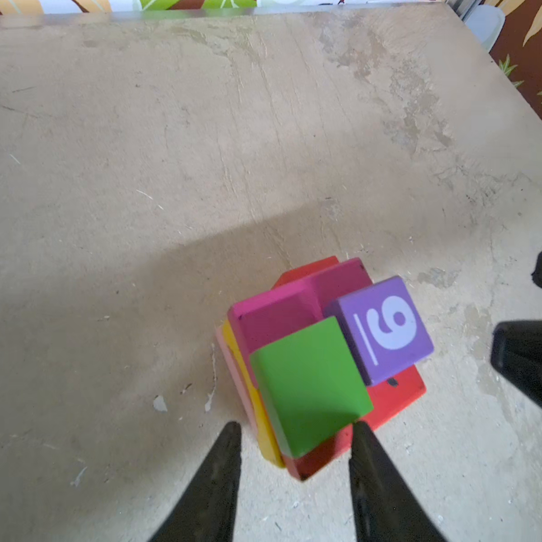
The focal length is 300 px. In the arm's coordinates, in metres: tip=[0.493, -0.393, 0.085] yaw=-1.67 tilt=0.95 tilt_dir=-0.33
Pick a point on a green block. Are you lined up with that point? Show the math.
Green block: at (309, 379)
Going straight down, the gripper lands at: (293, 443)
Offset right in the image ≈ 0.001 m
Offset up in the image ≈ 0.016 m
Image right, in the arm's axes = (cos(yaw), sin(yaw)) = (cos(-1.67), sin(-1.67)) = (-0.099, -0.995)
Image up, in the arm's axes = (-sin(yaw), cos(yaw)) = (0.995, -0.099)
Move = offset right * image right + offset up * image up = 0.001 * (-0.099, -0.995) + 0.016 * (0.995, -0.099) = (0.016, -0.003) m
Target = tip + move = (0.493, -0.393) + (0.016, -0.003) = (0.509, -0.396) m
Distance to move = sqrt(0.016^2 + (-0.003)^2) = 0.016 m
Lined up (within 0.02 m)? 0.016 < 0.02, so yes
